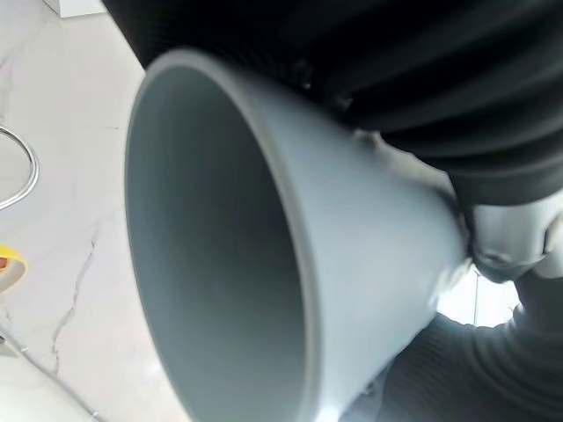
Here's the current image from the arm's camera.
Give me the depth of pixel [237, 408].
about 8.6 cm
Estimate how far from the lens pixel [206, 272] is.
about 11.6 cm
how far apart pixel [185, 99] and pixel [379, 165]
about 6.0 cm
